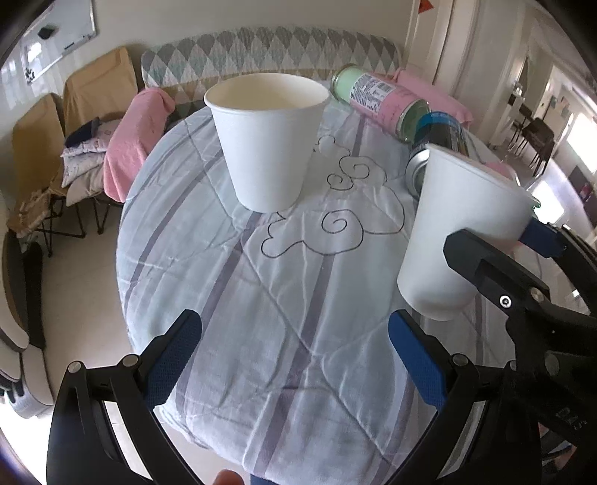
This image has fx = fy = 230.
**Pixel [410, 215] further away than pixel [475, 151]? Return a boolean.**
False

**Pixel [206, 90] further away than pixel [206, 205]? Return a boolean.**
True

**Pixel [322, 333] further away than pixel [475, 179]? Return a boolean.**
True

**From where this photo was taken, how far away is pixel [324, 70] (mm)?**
About 1026 millimetres from the camera.

